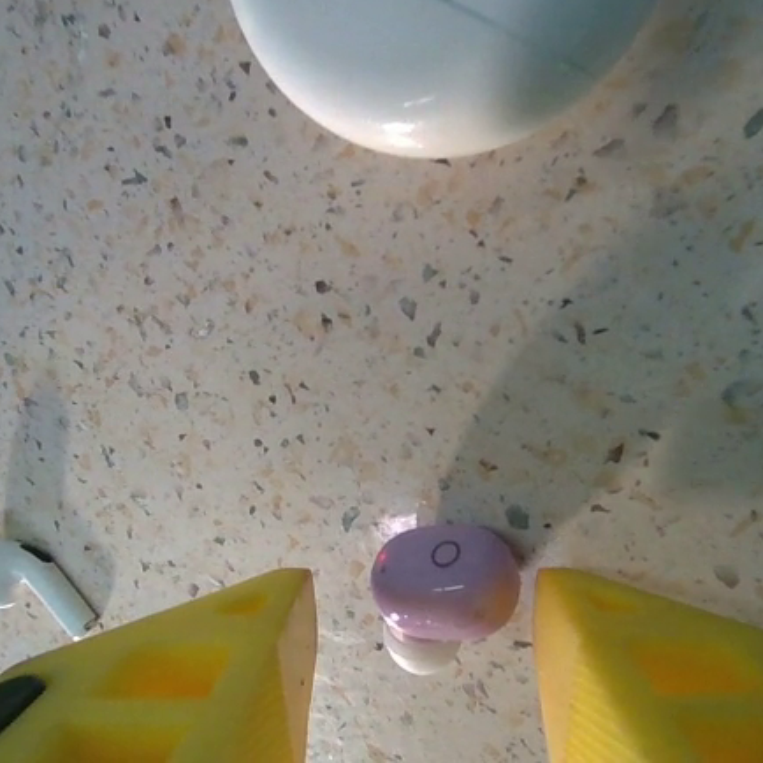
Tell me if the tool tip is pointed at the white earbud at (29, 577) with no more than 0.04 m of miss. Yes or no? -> no
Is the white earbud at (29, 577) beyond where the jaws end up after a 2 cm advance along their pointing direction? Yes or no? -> yes
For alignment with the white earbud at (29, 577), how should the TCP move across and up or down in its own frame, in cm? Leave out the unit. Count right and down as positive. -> (-8.5, 3.8)
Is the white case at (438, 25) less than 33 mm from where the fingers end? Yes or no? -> no
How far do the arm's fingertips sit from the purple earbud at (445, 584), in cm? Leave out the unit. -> 0.4
